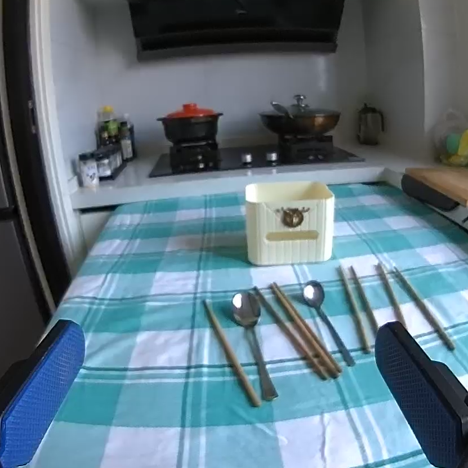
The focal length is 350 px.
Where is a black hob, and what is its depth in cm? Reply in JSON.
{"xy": [203, 155], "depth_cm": 129.0}
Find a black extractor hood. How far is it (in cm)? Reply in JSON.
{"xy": [231, 8], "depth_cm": 120.9}
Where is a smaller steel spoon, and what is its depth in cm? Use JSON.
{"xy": [313, 293], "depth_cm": 52.4}
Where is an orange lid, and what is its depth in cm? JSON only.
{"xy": [191, 110], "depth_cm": 125.0}
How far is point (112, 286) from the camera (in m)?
0.61
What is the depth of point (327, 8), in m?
1.22
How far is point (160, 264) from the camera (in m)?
0.68
